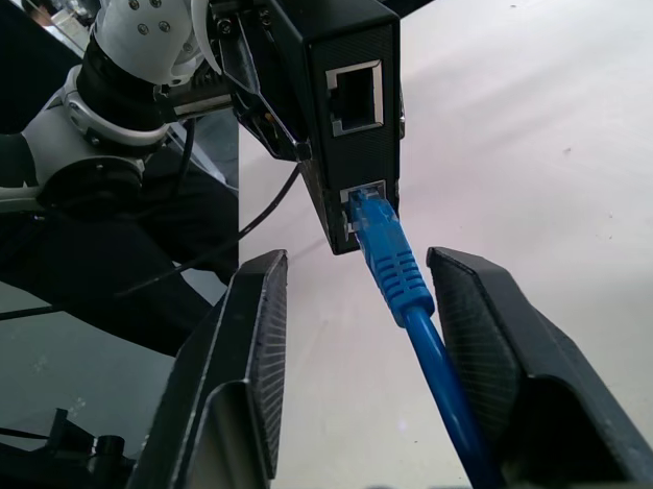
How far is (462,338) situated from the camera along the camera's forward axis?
3.09 inches

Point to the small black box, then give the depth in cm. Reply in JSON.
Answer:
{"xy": [344, 107], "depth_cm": 9.8}

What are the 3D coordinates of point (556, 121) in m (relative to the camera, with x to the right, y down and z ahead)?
(0.149, -0.080, 0.265)

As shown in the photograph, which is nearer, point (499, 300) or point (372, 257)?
point (499, 300)

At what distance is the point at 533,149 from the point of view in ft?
0.855

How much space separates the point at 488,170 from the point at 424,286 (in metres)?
0.211

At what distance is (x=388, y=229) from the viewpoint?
10.2 centimetres

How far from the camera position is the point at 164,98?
0.159 metres

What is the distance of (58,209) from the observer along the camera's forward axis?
0.258 meters

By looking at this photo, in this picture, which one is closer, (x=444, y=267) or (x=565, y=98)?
(x=444, y=267)

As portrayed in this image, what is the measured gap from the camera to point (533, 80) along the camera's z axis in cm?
30.3

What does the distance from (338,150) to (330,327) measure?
0.163m

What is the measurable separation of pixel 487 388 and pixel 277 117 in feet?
0.265

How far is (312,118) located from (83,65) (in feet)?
0.609

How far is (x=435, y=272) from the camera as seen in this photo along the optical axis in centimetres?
9.7

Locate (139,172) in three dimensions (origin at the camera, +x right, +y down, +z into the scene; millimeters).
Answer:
(-125, -48, 272)

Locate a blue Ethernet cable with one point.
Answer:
[396, 269]

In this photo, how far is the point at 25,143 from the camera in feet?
0.792

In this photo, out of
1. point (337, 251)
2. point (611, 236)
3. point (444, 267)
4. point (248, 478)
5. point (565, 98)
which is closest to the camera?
point (248, 478)
